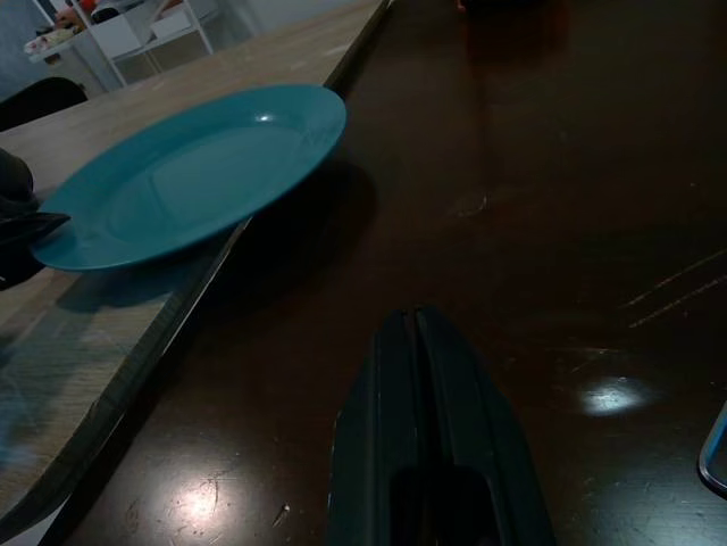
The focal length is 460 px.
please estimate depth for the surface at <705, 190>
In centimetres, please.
I'd estimate 17.0cm.

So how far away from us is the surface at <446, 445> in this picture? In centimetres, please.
6.7cm from the camera.

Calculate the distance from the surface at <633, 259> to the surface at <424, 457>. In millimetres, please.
127mm

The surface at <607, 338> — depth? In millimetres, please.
140mm from the camera.

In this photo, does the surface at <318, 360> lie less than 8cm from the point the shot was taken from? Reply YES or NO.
NO

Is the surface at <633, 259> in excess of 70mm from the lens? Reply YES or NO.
YES

